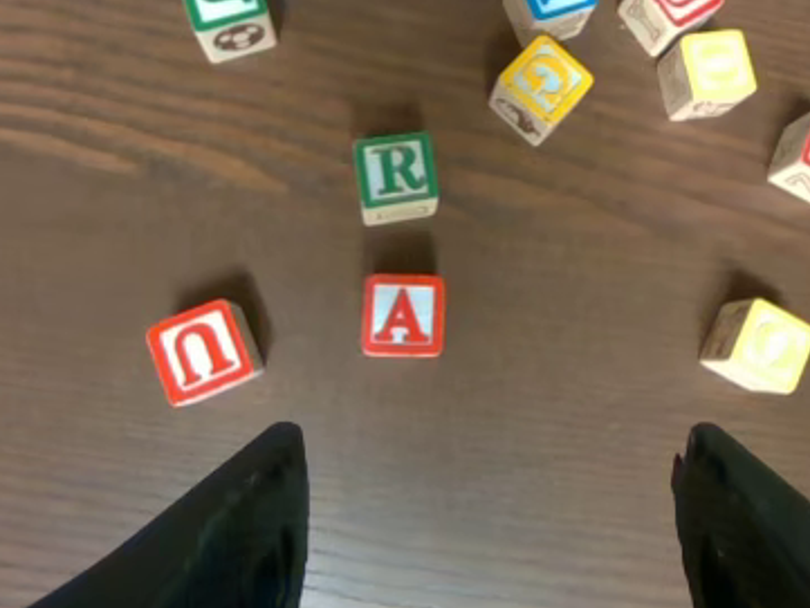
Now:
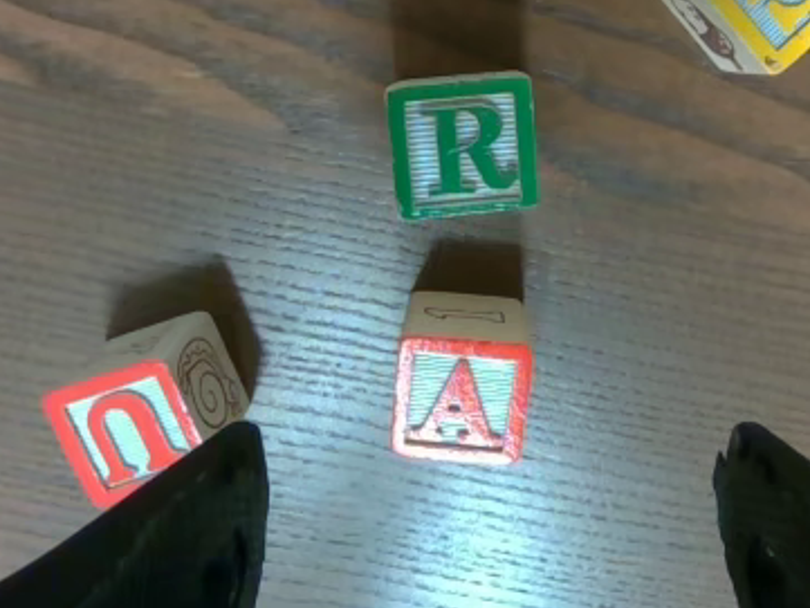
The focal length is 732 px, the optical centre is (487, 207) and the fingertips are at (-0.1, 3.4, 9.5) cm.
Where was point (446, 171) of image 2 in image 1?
[387, 182]
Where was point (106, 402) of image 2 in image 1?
[186, 330]
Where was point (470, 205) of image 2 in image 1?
[400, 198]
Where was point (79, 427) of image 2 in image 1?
[167, 349]
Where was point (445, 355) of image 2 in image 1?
[392, 286]
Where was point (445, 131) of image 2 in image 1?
[385, 160]
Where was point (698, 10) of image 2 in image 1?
[511, 104]
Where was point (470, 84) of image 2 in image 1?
[397, 138]
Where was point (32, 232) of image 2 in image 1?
[133, 260]
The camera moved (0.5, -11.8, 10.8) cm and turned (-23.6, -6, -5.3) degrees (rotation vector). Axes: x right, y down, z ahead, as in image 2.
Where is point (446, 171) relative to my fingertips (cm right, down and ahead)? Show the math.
Same point in image 1: (387, 182)
Lens distortion: small
With the camera's turn undone = (387, 182) rotated by (23.6, 6, 5.3) degrees = (477, -148)
Parallax in y = -148 − 171 = -319 px
Pixels from centre = -148 − 207 = -355 px
Depth = (focal length × move down − pixels from centre × move ahead) ÷ parallax = (732 × (-11.8) − (-355) × 10.8) ÷ (-319) = (-8637.6 − (-3834)) ÷ (-319) = -4803.6 ÷ (-319) = 15.1 cm
Right of the camera = (x − centre x) × depth ÷ focal length = (446 − 487) × 15.1 ÷ 732 = -0.8 cm
Down from the camera = (y − centre y) × depth ÷ focal length = (171 − 207) × 15.1 ÷ 732 = -0.7 cm
Offset = (right, down, depth) − fingertips = (-0.8, -0.7, 15.1) − (-0.1, 3.4, 9.5) = (-0.7, -4.1, 5.6) cm
Between the fingers? no
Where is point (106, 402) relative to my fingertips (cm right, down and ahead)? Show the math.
Same point in image 1: (186, 330)
Lens distortion: small
With the camera's turn undone = (186, 330) rotated by (23.6, 6, 5.3) degrees = (271, 0)
Parallax in y = 0 − 402 = -402 px
Pixels from centre = 0 − 207 = -207 px
Depth = (focal length × move down − pixels from centre × move ahead) ÷ parallax = (732 × (-11.8) − (-207) × 10.8) ÷ (-402) = (-8637.6 − (-2235.6)) ÷ (-402) = -6402 ÷ (-402) = 15.9 cm
Right of the camera = (x − centre x) × depth ÷ focal length = (106 − 487) × 15.9 ÷ 732 = -8.3 cm
Down from the camera = (y − centre y) × depth ÷ focal length = (402 − 207) × 15.9 ÷ 732 = 4.2 cm
Offset = (right, down, depth) − fingertips = (-8.3, 4.2, 15.9) − (-0.1, 3.4, 9.5) = (-8.2, 0.8, 6.4) cm
Between the fingers? no
